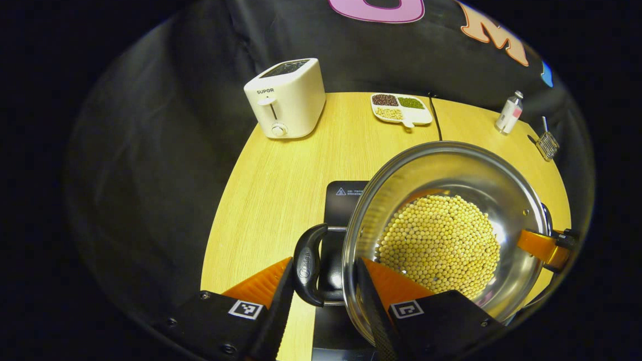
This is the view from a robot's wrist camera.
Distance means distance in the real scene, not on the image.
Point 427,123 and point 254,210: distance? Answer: Straight-line distance, point 427,123 to point 254,210: 42.8 cm.
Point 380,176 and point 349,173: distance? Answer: Straight-line distance, point 380,176 to point 349,173: 15.9 cm.
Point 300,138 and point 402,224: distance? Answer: Straight-line distance, point 300,138 to point 402,224: 29.4 cm.
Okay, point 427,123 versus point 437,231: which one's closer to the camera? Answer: In the comparison between point 427,123 and point 437,231, the closer to the camera is point 437,231.
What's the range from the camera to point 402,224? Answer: The camera sees point 402,224 at a depth of 18.6 cm.
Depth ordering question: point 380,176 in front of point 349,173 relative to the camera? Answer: Yes.
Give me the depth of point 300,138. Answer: Point 300,138 lies at roughly 38.6 cm from the camera.
